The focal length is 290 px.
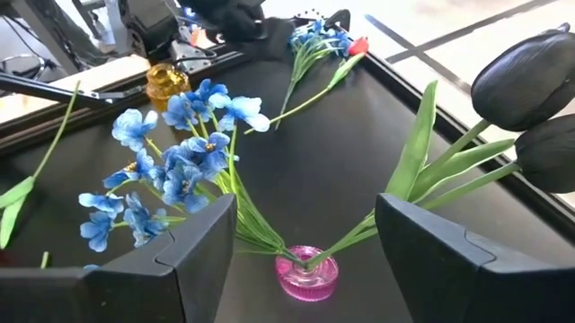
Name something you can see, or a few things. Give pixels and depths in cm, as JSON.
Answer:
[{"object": "vase", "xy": [305, 274], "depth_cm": 30.9}]

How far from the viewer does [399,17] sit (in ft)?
7.063

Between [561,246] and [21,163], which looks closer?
[561,246]

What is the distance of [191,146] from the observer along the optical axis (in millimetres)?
188

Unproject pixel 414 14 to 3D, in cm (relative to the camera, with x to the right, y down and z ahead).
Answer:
(95.8, -108.0, 216.0)

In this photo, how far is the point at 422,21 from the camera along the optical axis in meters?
2.104

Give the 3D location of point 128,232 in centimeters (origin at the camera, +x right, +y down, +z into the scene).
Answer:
(-23.1, 10.8, 42.6)

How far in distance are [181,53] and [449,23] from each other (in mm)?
2145

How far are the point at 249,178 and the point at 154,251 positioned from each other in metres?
0.404

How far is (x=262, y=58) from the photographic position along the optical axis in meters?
0.433

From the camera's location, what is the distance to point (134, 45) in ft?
1.738

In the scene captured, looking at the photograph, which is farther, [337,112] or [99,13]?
[99,13]

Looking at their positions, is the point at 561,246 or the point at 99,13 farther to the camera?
the point at 99,13

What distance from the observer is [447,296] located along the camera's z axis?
68mm

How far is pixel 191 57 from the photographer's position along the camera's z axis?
59.6 cm

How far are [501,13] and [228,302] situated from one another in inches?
105.21

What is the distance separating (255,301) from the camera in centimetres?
35.9

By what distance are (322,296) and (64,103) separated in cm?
54.9
